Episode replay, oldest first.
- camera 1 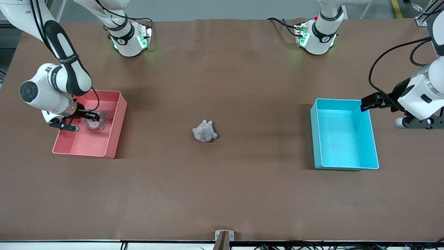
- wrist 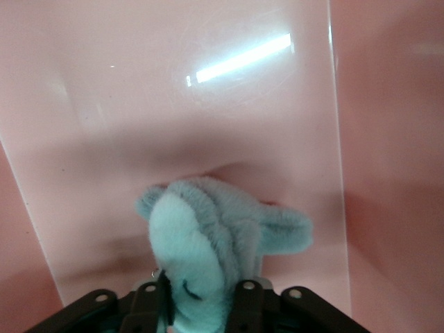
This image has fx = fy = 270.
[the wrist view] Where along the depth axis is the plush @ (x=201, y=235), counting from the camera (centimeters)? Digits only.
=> 12.8
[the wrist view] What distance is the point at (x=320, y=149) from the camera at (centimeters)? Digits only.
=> 17.2
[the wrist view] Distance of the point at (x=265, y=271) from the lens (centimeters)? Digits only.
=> 19.5
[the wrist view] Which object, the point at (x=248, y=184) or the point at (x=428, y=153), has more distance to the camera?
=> point at (x=248, y=184)
